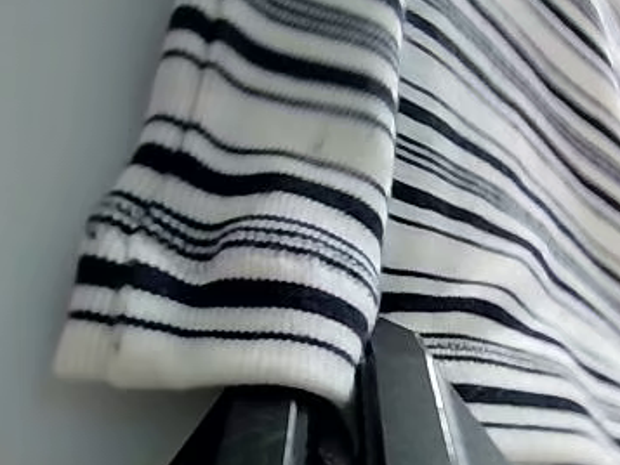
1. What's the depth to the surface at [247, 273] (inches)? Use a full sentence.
Seen from the camera, the surface at [247, 273] lies at a depth of 3.0 inches.
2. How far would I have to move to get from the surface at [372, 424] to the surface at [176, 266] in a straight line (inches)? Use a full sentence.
The surface at [176, 266] lies at a distance from the surface at [372, 424] of about 1.5 inches.
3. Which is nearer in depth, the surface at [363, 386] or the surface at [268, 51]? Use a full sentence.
Of the surface at [363, 386] and the surface at [268, 51], the shallower in depth is the surface at [363, 386].
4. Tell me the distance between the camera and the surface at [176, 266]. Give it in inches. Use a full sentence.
From the viewpoint of this photo, the surface at [176, 266] is 3.1 inches away.
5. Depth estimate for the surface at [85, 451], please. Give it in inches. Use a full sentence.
Looking through the camera, the surface at [85, 451] is about 3.1 inches away.
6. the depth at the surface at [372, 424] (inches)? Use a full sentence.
The depth at the surface at [372, 424] is 2.4 inches.
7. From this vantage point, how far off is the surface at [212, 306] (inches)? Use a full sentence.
By my estimate, the surface at [212, 306] is 2.9 inches from the camera.
